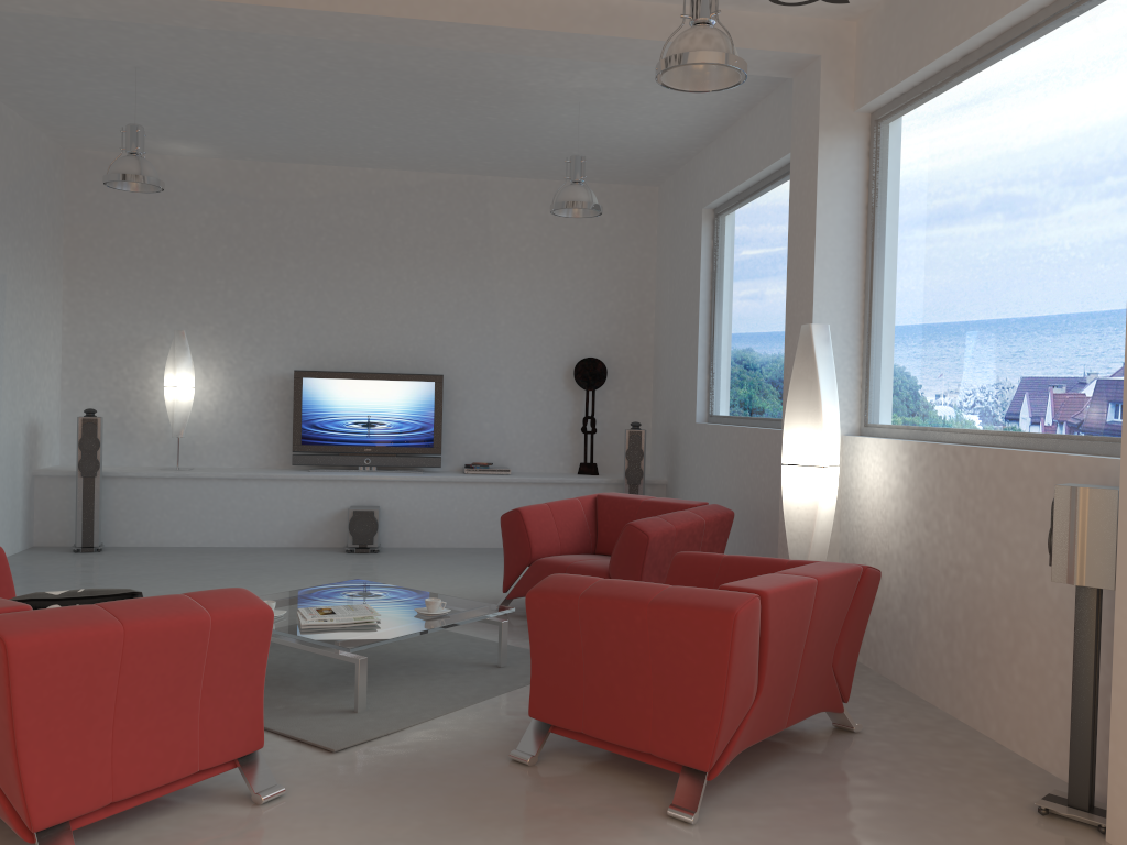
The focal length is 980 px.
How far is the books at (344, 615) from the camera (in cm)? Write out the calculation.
Edge pixels: (298, 618), (378, 613)
Real size ≈ 37.9 cm
Size in pixels = sqrt((378 - 298)^2 + (618 - 613)^2) = 80 px
Distance = focal length * real size / size in pixels = 980 * 37.9 / 80 = 464.3 cm
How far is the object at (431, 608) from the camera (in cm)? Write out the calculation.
Edge pixels: (415, 608), (450, 610)
Real size ≈ 17.2 cm
Size in pixels = sqrt((450 - 415)^2 + (610 - 608)^2) = 35 px
Distance = focal length * real size / size in pixels = 980 * 17.2 / 35 = 481.6 cm
